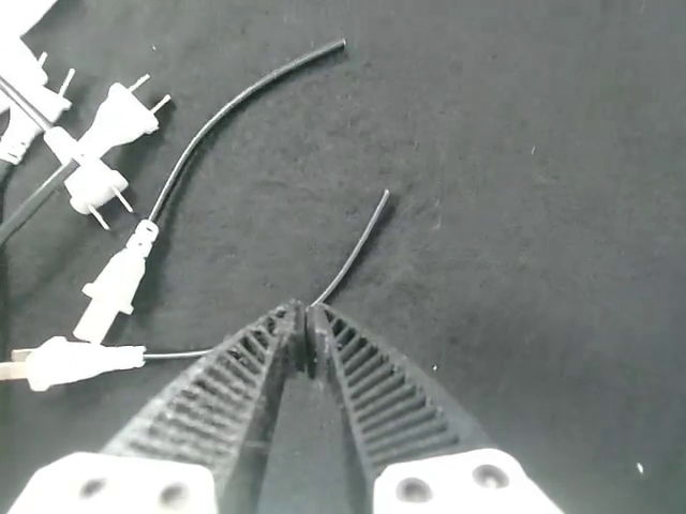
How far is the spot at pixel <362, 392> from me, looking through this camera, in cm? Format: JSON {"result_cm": 10}
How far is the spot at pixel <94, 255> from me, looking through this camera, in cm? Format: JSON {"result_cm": 21}
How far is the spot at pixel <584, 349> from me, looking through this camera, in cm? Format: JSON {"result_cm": 19}
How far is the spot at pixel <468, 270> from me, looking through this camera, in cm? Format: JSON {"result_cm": 20}
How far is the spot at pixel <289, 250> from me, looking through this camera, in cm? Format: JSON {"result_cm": 21}
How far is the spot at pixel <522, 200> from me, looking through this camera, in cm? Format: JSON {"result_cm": 21}
